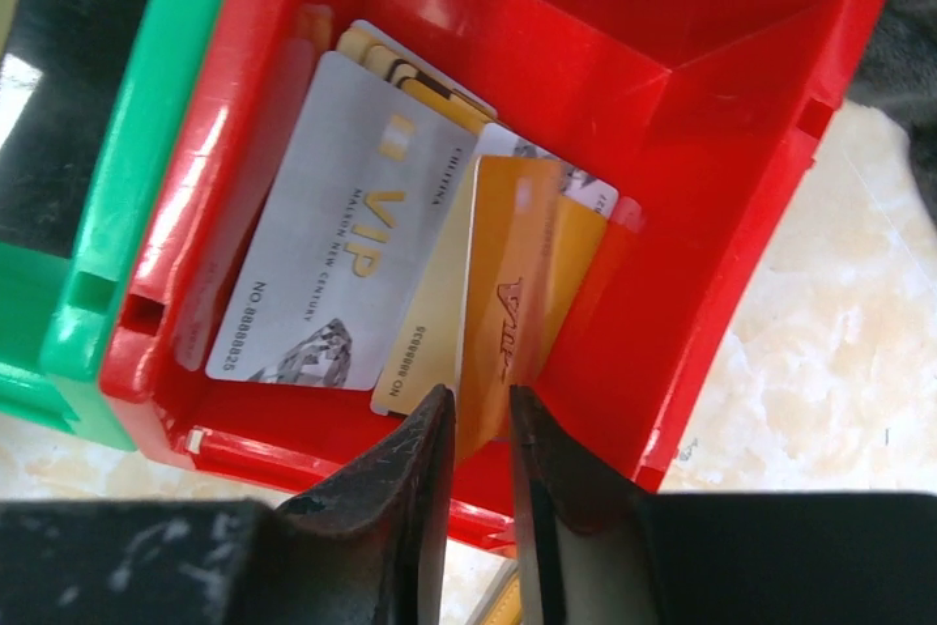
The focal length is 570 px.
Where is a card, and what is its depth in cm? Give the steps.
Position in the image: (377, 157)
Edges: (290, 383), (401, 91)
Apparent size = √((401 − 290)² + (383 − 91)²) = 312 px
Actual size ≈ 8.5 cm
Depth = focal length × actual size ÷ apparent size = 570 × 8.5 ÷ 312 = 15.5 cm
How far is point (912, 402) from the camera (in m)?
0.238
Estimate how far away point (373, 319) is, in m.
0.169
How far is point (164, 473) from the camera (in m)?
0.191
